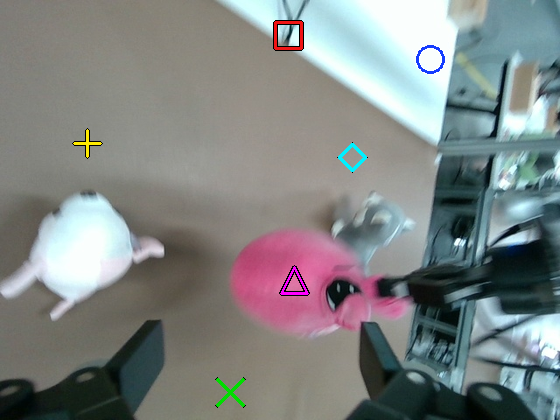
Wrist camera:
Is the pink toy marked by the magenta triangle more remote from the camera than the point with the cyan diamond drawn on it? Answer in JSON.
{"estimate": false}
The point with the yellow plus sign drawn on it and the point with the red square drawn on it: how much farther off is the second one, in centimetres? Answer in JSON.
{"estimate_cm": 22.6}
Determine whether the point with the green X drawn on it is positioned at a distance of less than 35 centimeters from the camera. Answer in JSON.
{"estimate": false}
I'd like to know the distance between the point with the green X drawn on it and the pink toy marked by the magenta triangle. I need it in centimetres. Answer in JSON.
{"estimate_cm": 45.4}
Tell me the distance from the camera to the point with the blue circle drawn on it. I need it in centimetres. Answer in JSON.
{"estimate_cm": 112.2}
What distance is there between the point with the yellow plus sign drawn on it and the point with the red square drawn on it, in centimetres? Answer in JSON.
{"estimate_cm": 46.9}
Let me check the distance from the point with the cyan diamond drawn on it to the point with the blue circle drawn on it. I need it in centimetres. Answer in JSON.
{"estimate_cm": 51.7}
